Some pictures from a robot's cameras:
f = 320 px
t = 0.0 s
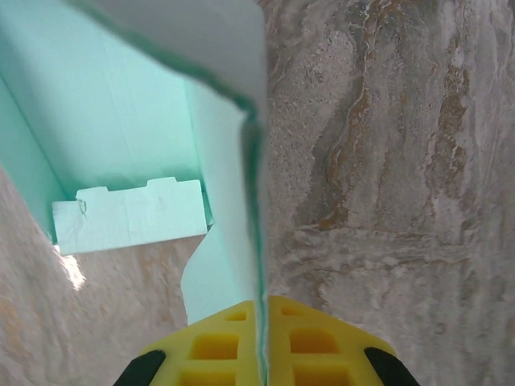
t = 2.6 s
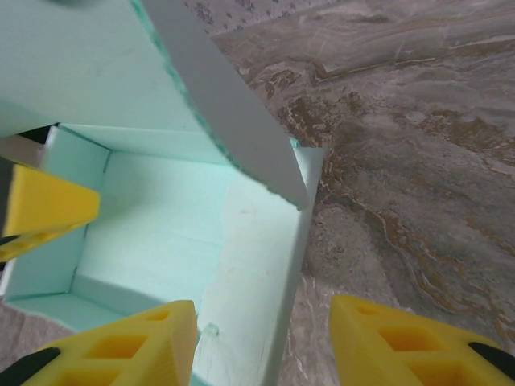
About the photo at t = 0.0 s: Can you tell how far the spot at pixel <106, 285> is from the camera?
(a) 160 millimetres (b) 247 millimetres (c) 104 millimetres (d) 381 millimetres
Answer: (b) 247 millimetres
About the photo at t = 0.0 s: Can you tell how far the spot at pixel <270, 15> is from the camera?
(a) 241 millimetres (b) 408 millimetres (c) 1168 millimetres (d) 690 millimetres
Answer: (a) 241 millimetres
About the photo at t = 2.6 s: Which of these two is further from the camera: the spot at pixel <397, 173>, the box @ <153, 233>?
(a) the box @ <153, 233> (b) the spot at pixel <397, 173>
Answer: (b) the spot at pixel <397, 173>
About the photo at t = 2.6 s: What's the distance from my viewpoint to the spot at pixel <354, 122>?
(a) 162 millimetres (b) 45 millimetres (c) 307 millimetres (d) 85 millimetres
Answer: (c) 307 millimetres
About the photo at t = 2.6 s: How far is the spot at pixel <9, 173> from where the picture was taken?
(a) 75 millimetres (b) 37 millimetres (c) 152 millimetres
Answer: (c) 152 millimetres
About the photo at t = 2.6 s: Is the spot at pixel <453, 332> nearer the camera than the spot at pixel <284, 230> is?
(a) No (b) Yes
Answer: (b) Yes
